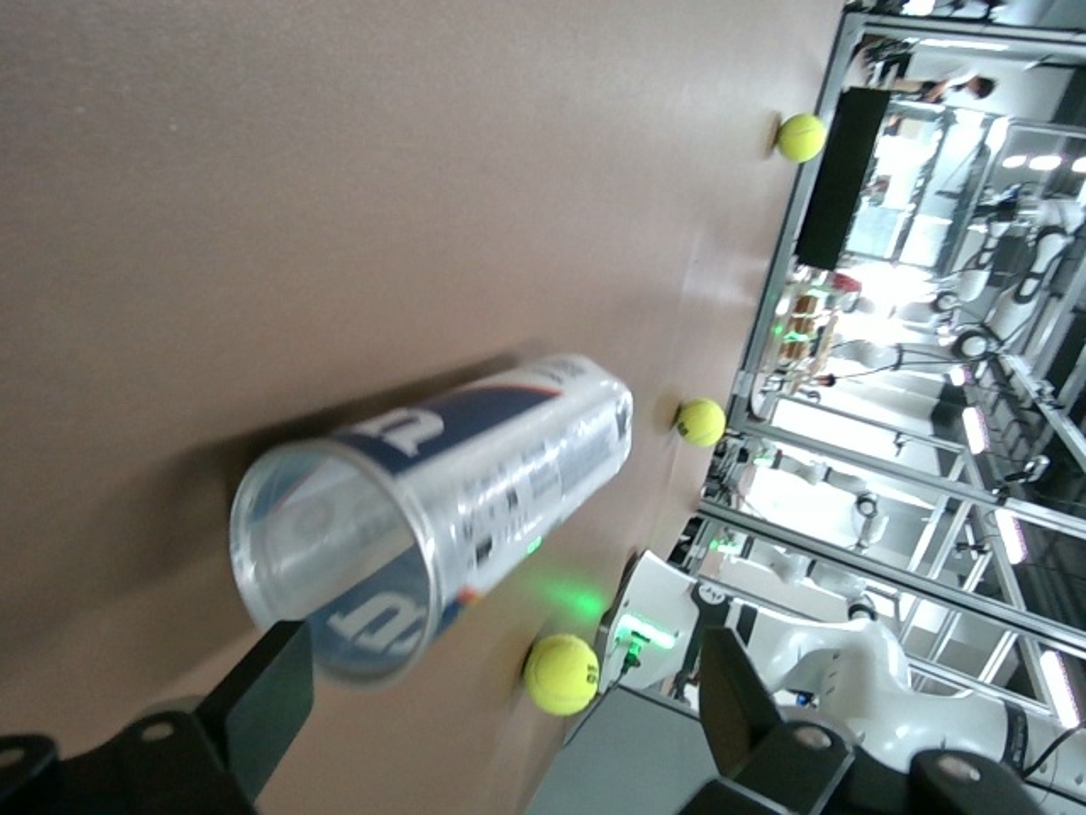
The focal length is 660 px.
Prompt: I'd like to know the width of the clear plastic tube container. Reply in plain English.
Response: 0.074 meters

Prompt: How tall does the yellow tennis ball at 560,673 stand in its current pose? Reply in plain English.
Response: Its top is 0.057 meters up.

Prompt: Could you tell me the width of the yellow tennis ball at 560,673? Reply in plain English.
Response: roughly 0.065 meters

